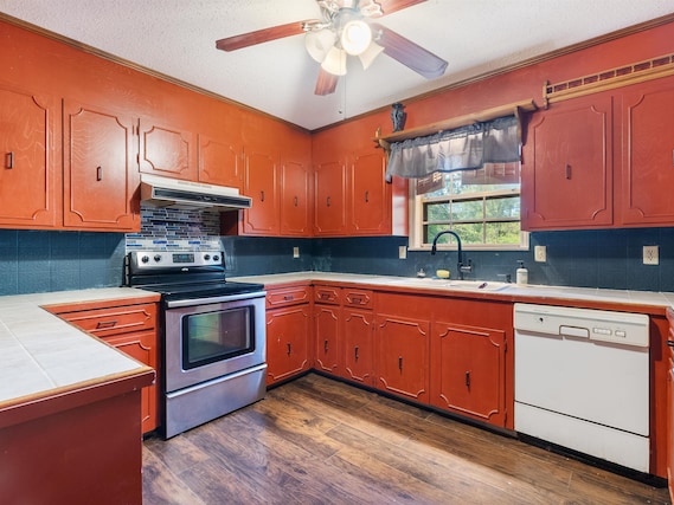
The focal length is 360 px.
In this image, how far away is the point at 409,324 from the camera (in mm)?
2582

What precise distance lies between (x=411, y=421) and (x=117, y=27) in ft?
9.81

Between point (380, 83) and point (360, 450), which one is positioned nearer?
point (360, 450)

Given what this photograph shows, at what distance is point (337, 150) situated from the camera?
11.6 feet

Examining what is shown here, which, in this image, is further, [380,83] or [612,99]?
[380,83]

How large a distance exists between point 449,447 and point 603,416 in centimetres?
81

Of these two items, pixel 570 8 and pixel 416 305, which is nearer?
pixel 570 8

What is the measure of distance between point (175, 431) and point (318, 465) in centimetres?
95

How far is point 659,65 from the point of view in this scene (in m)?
1.98

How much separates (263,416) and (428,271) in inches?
68.3

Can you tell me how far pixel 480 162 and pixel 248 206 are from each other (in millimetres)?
1804

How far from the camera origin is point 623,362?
1789mm

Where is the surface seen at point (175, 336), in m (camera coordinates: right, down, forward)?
(-0.99, 0.52, 2.24)

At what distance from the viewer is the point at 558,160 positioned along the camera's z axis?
2227 millimetres

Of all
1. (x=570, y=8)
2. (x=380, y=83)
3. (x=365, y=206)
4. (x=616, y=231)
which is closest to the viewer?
(x=570, y=8)

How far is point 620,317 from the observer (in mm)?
1790

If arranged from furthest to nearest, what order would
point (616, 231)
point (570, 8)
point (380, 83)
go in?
point (380, 83)
point (616, 231)
point (570, 8)

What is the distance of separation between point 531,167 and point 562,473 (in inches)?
69.6

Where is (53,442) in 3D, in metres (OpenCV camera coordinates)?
(-0.59, 0.40, 0.76)

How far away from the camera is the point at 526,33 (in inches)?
83.7

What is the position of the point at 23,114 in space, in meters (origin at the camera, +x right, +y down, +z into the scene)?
(-1.74, -0.77, 2.02)

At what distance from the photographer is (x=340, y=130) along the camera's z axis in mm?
3515

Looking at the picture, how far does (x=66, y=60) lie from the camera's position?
7.13ft
